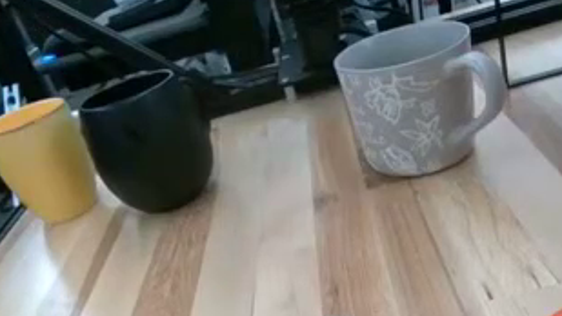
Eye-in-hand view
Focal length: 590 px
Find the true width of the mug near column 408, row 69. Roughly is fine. 4 inches
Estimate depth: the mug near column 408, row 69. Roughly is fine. 16 inches
